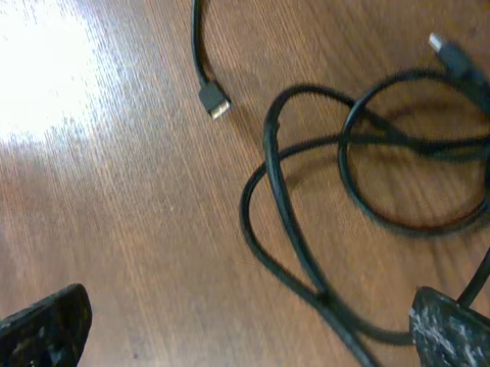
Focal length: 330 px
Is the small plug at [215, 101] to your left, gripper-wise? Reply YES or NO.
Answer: YES
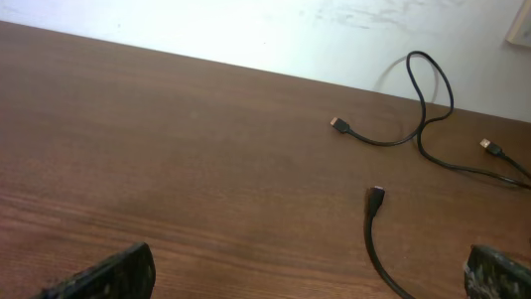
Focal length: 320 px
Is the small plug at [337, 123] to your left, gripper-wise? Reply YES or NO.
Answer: NO
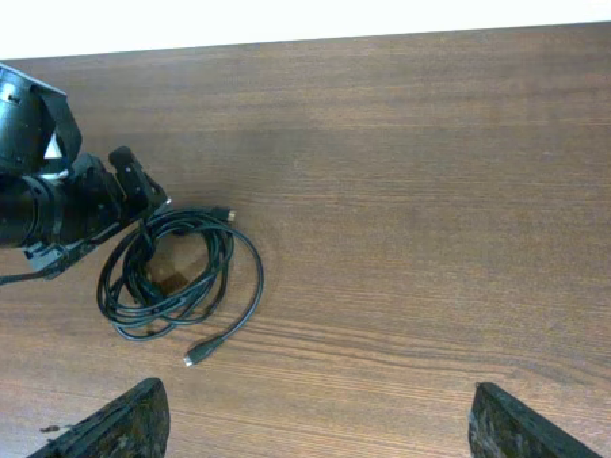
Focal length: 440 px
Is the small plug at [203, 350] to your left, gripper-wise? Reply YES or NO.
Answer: YES
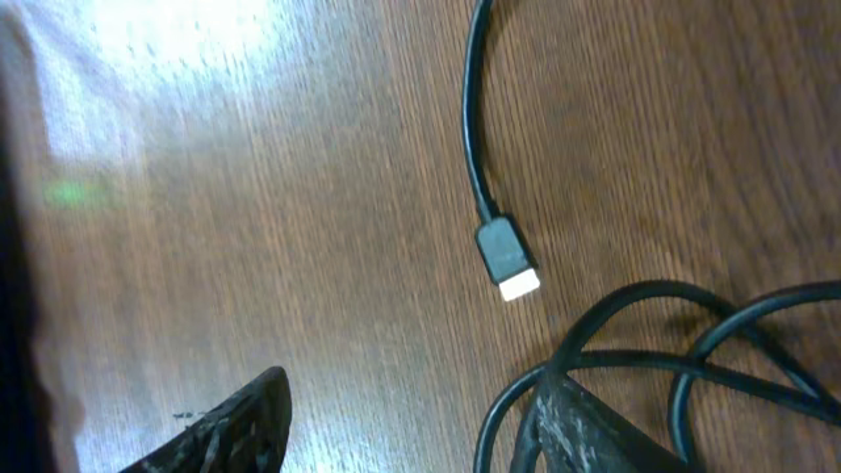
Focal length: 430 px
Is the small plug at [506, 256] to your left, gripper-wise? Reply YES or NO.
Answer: NO
